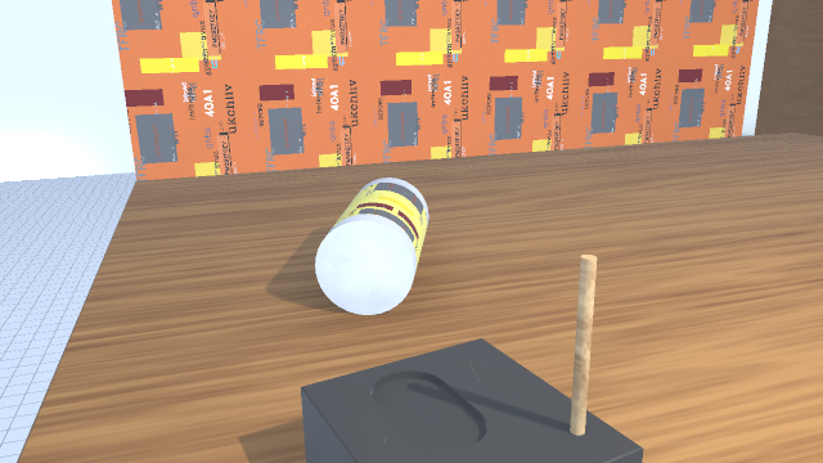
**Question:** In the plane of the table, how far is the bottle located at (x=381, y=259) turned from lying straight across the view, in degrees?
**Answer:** 84

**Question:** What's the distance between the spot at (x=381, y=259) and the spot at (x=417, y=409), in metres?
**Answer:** 0.15

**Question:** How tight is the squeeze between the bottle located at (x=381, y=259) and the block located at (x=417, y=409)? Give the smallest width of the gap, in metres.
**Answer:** 0.10

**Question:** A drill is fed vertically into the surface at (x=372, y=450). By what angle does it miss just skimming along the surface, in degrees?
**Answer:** 90

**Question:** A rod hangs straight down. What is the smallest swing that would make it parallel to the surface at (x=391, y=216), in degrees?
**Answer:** 62

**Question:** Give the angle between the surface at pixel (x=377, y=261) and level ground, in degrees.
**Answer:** 90

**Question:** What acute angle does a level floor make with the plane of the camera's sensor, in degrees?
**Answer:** 73

